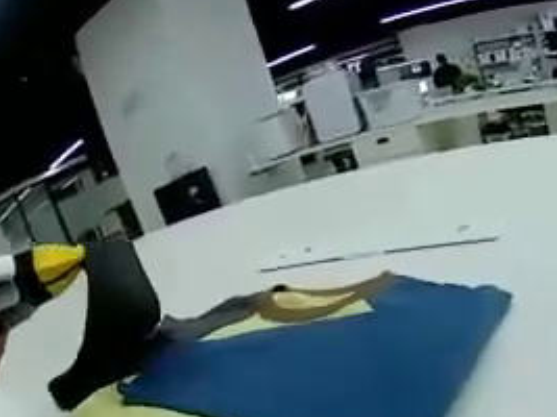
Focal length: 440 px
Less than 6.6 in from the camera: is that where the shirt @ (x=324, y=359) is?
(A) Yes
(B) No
(B)
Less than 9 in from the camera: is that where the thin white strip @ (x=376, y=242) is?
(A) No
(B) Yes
(A)
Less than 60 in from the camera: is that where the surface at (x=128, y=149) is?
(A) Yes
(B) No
(B)
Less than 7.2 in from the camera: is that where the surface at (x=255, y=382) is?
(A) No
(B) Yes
(A)
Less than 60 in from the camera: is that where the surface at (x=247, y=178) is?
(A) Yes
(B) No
(B)
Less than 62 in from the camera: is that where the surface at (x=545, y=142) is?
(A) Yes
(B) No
(A)
